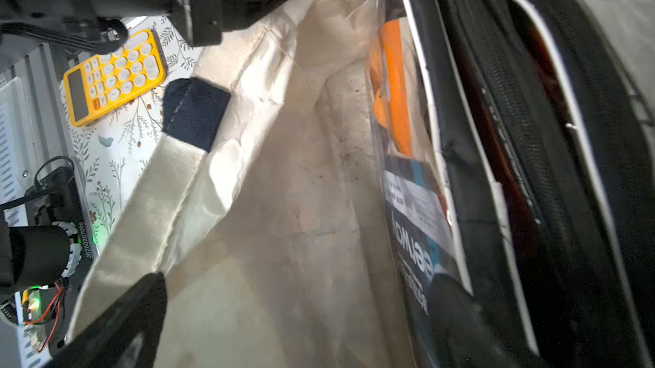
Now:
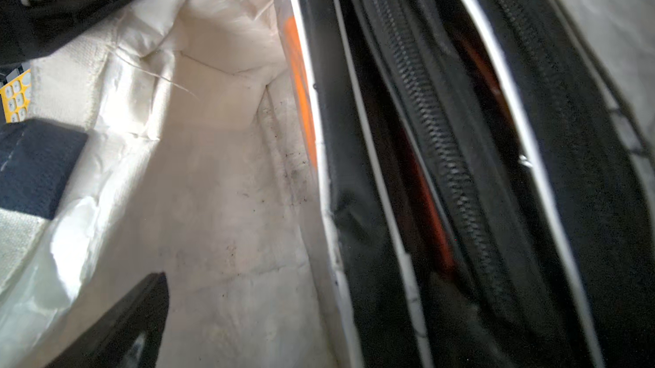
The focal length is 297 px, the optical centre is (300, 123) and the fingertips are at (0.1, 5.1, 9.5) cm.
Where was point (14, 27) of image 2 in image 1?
[236, 6]
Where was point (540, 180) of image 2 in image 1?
[583, 137]
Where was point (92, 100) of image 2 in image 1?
[241, 68]
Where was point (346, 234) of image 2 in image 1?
[451, 165]
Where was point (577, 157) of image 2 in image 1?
[608, 123]
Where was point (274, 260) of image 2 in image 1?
[332, 225]
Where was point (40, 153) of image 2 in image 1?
[202, 103]
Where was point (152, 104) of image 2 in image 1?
[276, 77]
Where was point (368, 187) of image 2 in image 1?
[466, 135]
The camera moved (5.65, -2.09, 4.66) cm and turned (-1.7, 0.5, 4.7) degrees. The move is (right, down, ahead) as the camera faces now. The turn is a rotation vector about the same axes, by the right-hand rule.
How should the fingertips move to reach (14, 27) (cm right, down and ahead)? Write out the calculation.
Match in image 1: (236, 6)
Lens distortion: small
Corrected for the turn = (236, 6) rotated by (1.7, -0.5, -4.7) degrees = (223, 1)
Disparity in x = 223 - 14 = 209 px
Pixels from centre = 223 - 300 = -77 px
Depth = (focal length * move right - pixels from centre * move ahead) / disparity = (297 * 5.65 - (-77) * 4.66) / 209 = (1678.05 - (-358.82)) / 209 = 2036.87 / 209 = 9.7 cm
Right of the camera: about -9.3 cm
Down from the camera: about -2.9 cm
From the fingertips = (right, down, depth) - fingertips = (-9.3, -2.9, 9.7) - (0.1, 5.1, 9.5) = (-9.4, -8.0, 0.2) cm
Between the fingers? no
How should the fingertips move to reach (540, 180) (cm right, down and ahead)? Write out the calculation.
Match in image 1: (583, 137)
Lens distortion: small
Corrected for the turn = (583, 137) rotated by (1.7, -0.5, -4.7) degrees = (578, 105)
Disparity in y = 105 - 180 = -75 px
Pixels from centre = 105 - 123 = -18 px
Depth = (focal length * move down - pixels from centre * move ahead) / disparity = (297 * (-2.09) - (-18) * 4.66) / (-75) = (-620.73 - (-83.88)) / (-75) = -536.85 / (-75) = 7.2 cm
Right of the camera = (x - centre x) * depth / focal length = (540 - 300) * 7.2 / 297 = 5.8 cm
Down from the camera = (y - centre y) * depth / focal length = (180 - 123) * 7.2 / 297 = 1.4 cm
From the fingertips = (right, down, depth) - fingertips = (5.8, 1.4, 7.2) - (0.1, 5.1, 9.5) = (5.7, -3.7, -2.3) cm
Between the fingers? no
